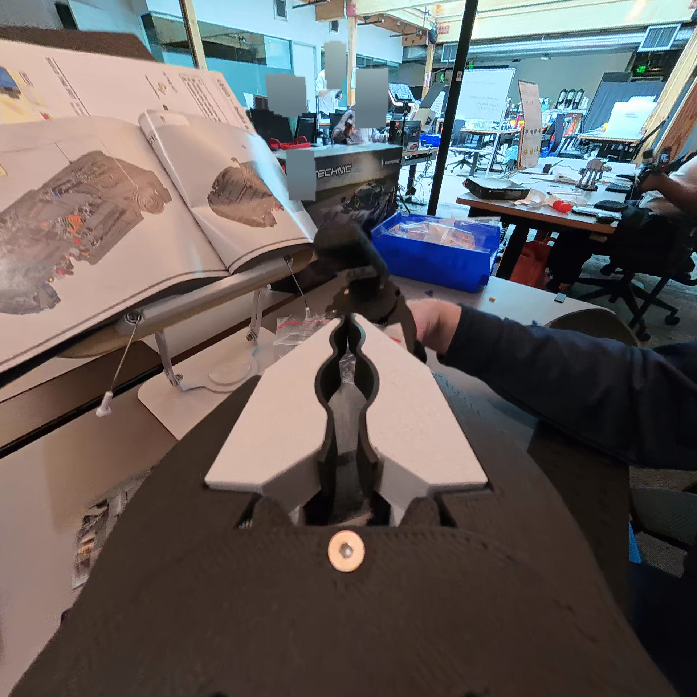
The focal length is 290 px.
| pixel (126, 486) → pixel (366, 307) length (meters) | 0.296 |
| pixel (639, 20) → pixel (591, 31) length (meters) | 0.563 |
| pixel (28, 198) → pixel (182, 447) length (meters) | 0.332 |
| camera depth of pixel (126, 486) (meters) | 0.286 |
